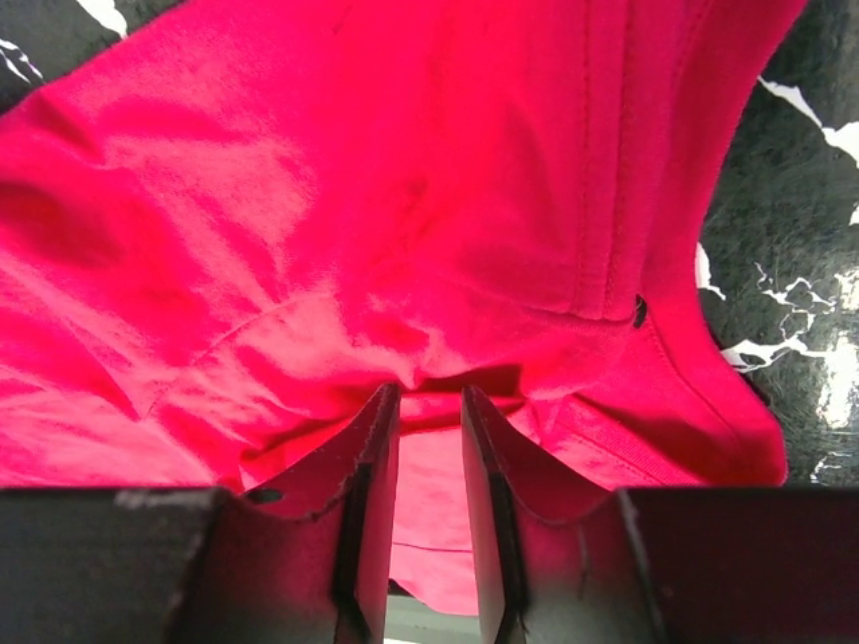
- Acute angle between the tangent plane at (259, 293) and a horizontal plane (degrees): 5°
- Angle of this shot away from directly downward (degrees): 47°
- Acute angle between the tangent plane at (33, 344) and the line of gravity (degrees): 56°
